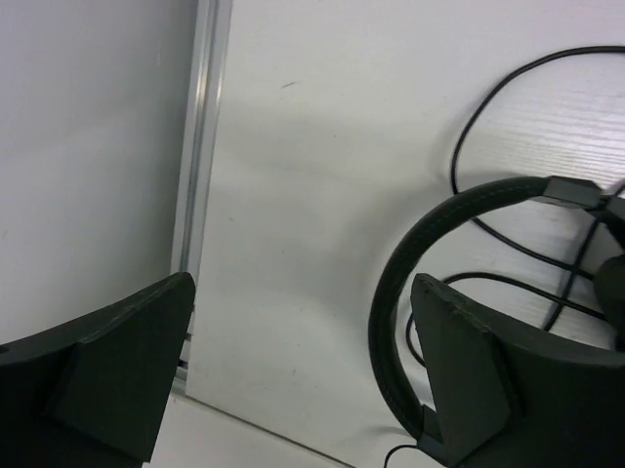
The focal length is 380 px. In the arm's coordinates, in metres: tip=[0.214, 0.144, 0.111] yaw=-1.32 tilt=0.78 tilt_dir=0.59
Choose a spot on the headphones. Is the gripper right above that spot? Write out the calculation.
Headphones: pixel (576, 194)
Where the gripper would land: (360, 237)
Error right in the image ≈ 0.115 m
Error up in the image ≈ 0.031 m
Image right, in the arm's axes = (cos(yaw), sin(yaw)) = (cos(-1.32), sin(-1.32)) = (0.248, -0.969)
Image up, in the arm's axes = (-sin(yaw), cos(yaw)) = (0.969, 0.248)
Move = error right × image right + error up × image up = 0.115 × (0.248, -0.969) + 0.031 × (0.969, 0.248) = (0.059, -0.104) m
Target = tip + move = (0.214, 0.144) + (0.059, -0.104) = (0.273, 0.040) m
Length of the move = √(0.059² + (-0.104)²) = 0.120 m
Lined up (within 0.02 m)? 0.120 ≥ 0.02, so no
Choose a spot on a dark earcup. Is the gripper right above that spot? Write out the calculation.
Dark earcup: pixel (608, 292)
Where the gripper would land: (360, 237)
Error right in the image ≈ 0.140 m
Error up in the image ≈ -0.021 m
Image right, in the arm's axes = (cos(yaw), sin(yaw)) = (cos(-1.32), sin(-1.32)) = (0.248, -0.969)
Image up, in the arm's axes = (-sin(yaw), cos(yaw)) = (0.969, 0.248)
Move = error right × image right + error up × image up = 0.140 × (0.248, -0.969) + (-0.021) × (0.969, 0.248) = (0.014, -0.141) m
Target = tip + move = (0.214, 0.144) + (0.014, -0.141) = (0.228, 0.003) m
Length of the move = √(0.014² + (-0.141)²) = 0.142 m
Lined up (within 0.02 m)? 0.142 ≥ 0.02, so no
